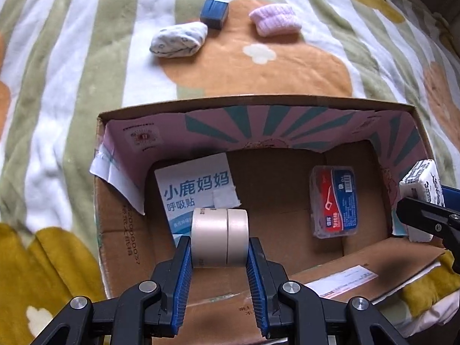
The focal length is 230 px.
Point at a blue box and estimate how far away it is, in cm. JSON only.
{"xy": [214, 14], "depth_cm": 25.2}
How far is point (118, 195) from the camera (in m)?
0.164
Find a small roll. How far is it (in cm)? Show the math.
Location: (237, 217)
Endpoints: (237, 266), (238, 209)
Apparent size = sqrt((238 - 237)^2 + (266 - 209)^2) = 57 px
Real size: about 2.9 cm
Distance = focal length * real size / apparent size = 230 * 2.9 / 57 = 11.7 cm
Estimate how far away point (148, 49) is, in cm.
24.8
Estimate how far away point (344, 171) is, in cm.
23.0
